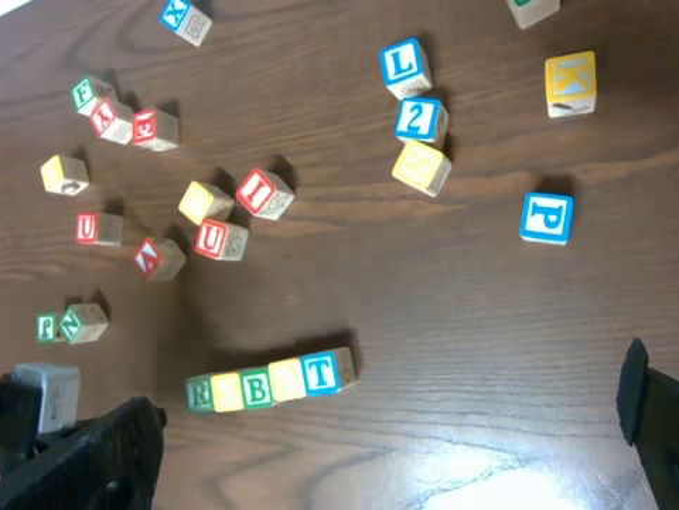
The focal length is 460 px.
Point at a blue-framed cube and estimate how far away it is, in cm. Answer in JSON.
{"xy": [545, 227], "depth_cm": 29.6}
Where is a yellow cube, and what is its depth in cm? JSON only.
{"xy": [422, 167], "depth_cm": 33.1}
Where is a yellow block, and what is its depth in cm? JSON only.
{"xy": [287, 377], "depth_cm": 36.0}
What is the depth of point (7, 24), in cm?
58.2
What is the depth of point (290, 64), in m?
0.415
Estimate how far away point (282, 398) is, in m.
0.361
